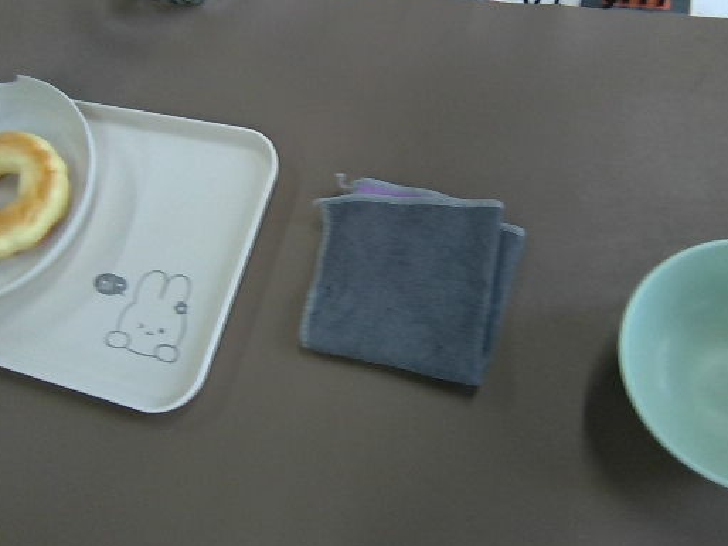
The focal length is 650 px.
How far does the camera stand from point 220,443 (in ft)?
1.42

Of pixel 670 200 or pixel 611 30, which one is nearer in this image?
pixel 670 200

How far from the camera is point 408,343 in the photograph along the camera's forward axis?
41.8 centimetres

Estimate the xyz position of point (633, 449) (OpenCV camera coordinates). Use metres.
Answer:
(0.157, 0.102, 0.380)

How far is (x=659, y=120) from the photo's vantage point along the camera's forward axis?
1.460 ft

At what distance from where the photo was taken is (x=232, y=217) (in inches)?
19.14

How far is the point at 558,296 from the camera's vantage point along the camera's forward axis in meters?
0.42

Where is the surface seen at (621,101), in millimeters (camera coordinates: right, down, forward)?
(181, -122, 456)

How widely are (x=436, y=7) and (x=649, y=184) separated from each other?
219 mm

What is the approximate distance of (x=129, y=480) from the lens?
43.7 centimetres

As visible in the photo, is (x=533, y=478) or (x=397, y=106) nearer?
(x=533, y=478)

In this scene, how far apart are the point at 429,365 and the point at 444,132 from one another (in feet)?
0.57

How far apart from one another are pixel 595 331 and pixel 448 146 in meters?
0.17

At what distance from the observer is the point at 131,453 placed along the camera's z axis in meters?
0.44

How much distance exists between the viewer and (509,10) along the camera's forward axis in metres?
0.50

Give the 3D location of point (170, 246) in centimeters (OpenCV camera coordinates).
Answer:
(-14.4, -2.0, 48.9)

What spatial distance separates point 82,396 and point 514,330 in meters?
0.30

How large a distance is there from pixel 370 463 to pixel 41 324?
268 mm

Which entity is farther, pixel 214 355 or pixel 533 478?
pixel 214 355

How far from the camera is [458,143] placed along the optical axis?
47.1 centimetres

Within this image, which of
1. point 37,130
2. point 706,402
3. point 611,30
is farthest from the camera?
point 37,130

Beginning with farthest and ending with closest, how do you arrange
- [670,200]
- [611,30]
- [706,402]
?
[611,30], [670,200], [706,402]

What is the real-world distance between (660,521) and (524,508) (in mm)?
74
